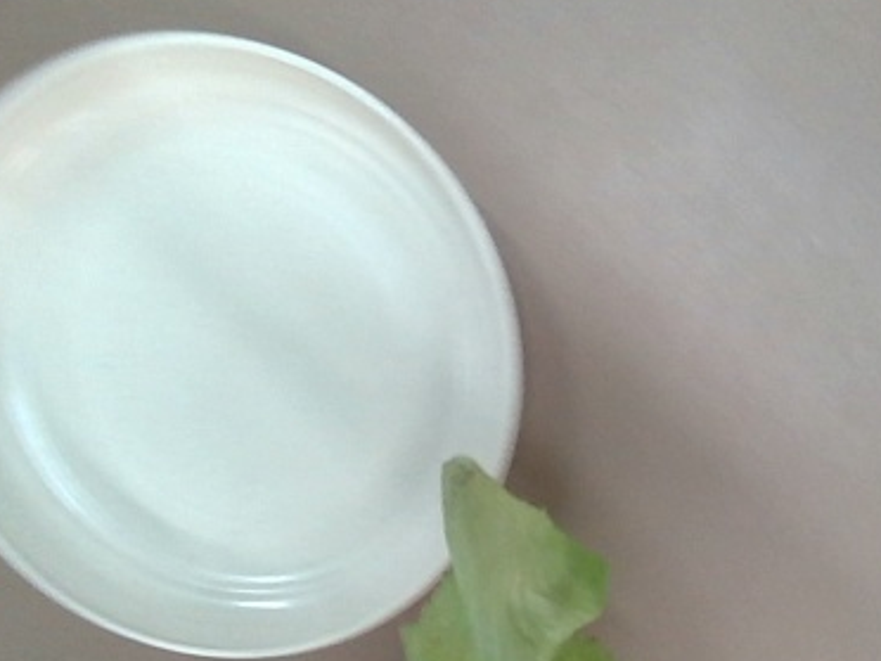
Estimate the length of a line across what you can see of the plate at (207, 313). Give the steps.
True size ≈ 19.8 cm
Edges: (49, 596), (359, 88)
Size in pixels = √((359 − 49)² + (596 − 88)²) = 595 px
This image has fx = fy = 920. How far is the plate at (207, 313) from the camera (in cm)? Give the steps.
Depth = focal length × true size ÷ size in pixels = 920 × 19.8 ÷ 595 = 30.6 cm
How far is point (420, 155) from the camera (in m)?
0.278
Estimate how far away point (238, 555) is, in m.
0.324
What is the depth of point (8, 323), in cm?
30.6
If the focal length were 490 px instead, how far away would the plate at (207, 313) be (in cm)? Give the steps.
Depth = focal length × true size ÷ size in pixels = 490 × 19.8 ÷ 595 = 16.3 cm
